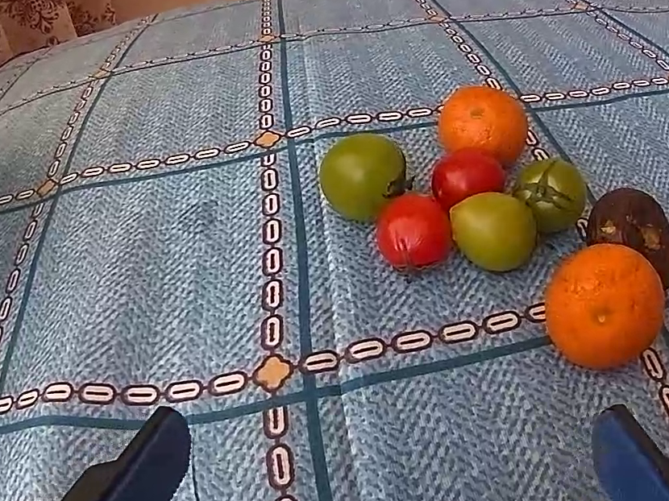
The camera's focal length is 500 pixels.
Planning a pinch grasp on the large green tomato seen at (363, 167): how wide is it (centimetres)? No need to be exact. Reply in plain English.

From the image, the width of the large green tomato seen at (363, 167) is estimated at 3 cm.

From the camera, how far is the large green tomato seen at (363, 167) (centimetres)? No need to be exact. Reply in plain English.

Relative to the camera, the large green tomato seen at (363, 167) sits at a depth of 18 cm.

